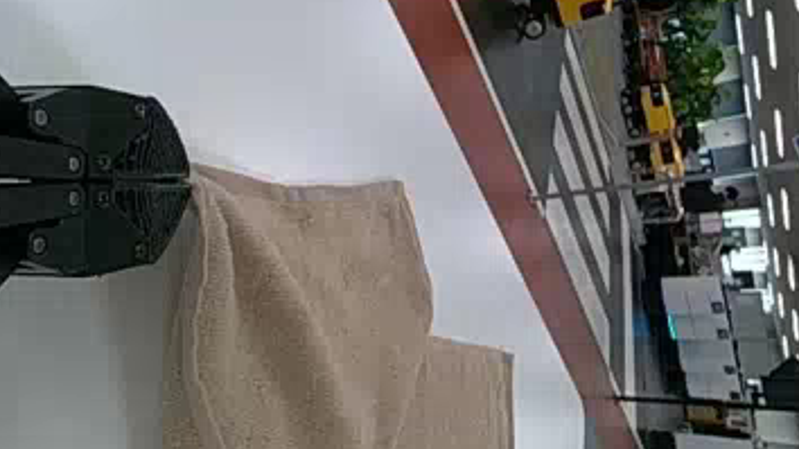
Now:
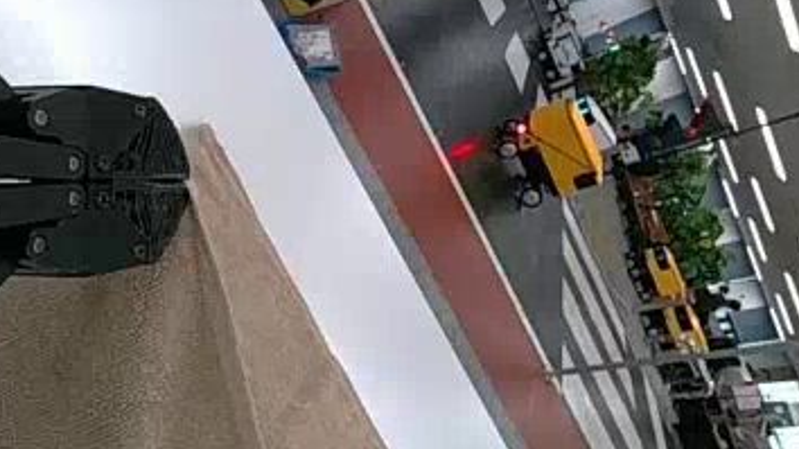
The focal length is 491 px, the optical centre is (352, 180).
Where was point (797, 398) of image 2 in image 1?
[755, 223]
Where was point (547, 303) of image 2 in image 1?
[539, 134]
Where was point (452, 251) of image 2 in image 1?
[450, 80]
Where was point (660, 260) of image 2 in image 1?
[655, 97]
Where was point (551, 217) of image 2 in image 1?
[552, 51]
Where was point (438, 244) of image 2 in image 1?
[437, 73]
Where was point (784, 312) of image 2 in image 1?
[764, 148]
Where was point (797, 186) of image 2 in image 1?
out of view
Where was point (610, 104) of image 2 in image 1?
out of view
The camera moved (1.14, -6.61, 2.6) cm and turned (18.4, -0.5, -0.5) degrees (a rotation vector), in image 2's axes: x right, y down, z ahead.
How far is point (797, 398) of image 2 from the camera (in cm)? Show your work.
In image 1: (755, 223)
Lens distortion: small
Corrected for the turn = (755, 223) rotated by (-18.4, 0.5, 0.5) degrees = (797, 398)
Shift in x = 797 - 797 = 0 px, too small to triangulate
Estimated depth ~ 672.6 cm
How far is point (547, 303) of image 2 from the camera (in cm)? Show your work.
In image 1: (539, 134)
Lens distortion: small
Corrected for the turn = (539, 134) rotated by (-18.4, 0.5, 0.5) degrees = (548, 296)
Shift in y = 296 - 303 = -7 px, too small to triangulate
Estimated depth ~ 405.5 cm
